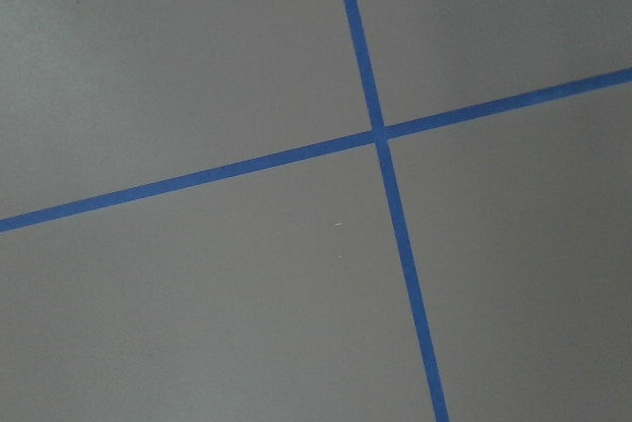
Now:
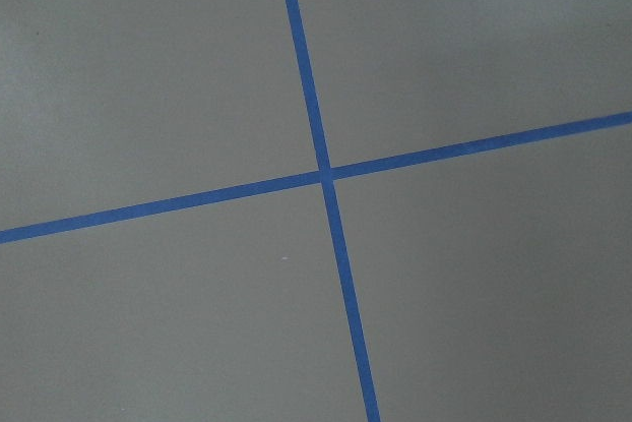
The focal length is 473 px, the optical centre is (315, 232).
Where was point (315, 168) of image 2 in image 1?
[368, 127]
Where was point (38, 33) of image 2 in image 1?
[78, 1]
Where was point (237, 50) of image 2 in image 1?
[281, 5]
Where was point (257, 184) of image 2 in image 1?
[307, 147]
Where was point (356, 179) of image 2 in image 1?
[411, 137]
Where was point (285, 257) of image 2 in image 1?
[338, 223]
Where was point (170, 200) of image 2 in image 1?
[218, 168]
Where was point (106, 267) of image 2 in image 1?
[158, 239]
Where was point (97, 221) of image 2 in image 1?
[147, 192]
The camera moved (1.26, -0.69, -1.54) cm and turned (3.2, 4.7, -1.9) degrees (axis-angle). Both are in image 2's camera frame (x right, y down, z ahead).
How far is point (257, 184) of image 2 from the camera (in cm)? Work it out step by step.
Match in image 1: (307, 147)
Lens distortion: small
Corrected for the turn = (307, 147) rotated by (-3.2, -4.7, 1.9) degrees = (271, 173)
Disparity in x = 271 - 257 = 14 px
Pixels from centre = 271 - 315 = -44 px
Depth = (focal length * move right - pixels from centre * move ahead) / disparity = (473 * 1.26 - (-44) * (-1.54)) / 14 = (595.98 - 67.76) / 14 = 528.22 / 14 = 37.7 cm
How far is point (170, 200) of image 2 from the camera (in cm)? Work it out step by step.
Match in image 1: (218, 168)
Lens distortion: small
Corrected for the turn = (218, 168) rotated by (-3.2, -4.7, 1.9) degrees = (179, 190)
Disparity in y = 190 - 200 = -10 px
Pixels from centre = 190 - 232 = -42 px
Depth = (focal length * move down - pixels from centre * move ahead) / disparity = (473 * (-0.69) - (-42) * (-1.54)) / (-10) = (-326.37 - 64.68) / (-10) = -391.05 / (-10) = 39.1 cm
